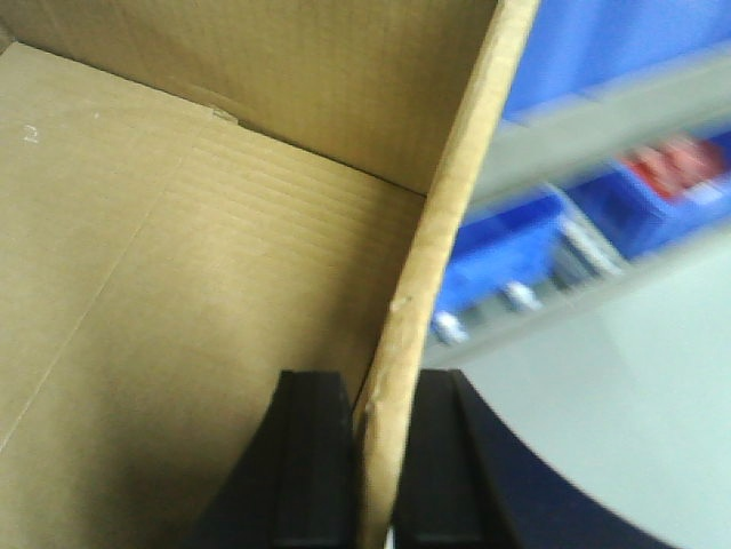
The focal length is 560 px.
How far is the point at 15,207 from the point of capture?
317 millimetres

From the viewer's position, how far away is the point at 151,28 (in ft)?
0.949

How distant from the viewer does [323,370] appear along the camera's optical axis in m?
0.276

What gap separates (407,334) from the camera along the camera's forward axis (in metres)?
0.095

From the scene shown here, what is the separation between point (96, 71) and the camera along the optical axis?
13.76 inches

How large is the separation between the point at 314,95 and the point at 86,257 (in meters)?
0.149

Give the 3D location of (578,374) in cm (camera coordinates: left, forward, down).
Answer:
(-48.2, 128.4, 26.6)

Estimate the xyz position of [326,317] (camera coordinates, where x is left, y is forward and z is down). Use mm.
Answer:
(20, 290, 31)

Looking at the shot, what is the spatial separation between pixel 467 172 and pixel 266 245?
203 millimetres

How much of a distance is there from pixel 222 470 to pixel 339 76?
18.9cm

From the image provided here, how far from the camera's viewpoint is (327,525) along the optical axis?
73mm

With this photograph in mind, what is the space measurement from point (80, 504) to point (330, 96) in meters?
0.222

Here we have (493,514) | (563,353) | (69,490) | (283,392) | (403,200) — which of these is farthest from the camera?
(563,353)

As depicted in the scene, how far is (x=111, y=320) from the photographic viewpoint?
290mm

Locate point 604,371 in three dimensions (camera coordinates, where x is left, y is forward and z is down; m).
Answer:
(-0.537, 1.275, 0.256)

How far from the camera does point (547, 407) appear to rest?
1276 mm

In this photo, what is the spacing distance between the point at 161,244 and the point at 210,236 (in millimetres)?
26

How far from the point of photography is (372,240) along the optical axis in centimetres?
30.9

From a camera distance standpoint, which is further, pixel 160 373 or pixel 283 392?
pixel 160 373

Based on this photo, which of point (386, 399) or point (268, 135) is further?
point (268, 135)

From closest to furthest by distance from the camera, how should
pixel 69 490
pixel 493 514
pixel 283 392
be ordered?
pixel 493 514 < pixel 283 392 < pixel 69 490

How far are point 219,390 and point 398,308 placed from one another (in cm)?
20.0

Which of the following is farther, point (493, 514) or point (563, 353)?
point (563, 353)
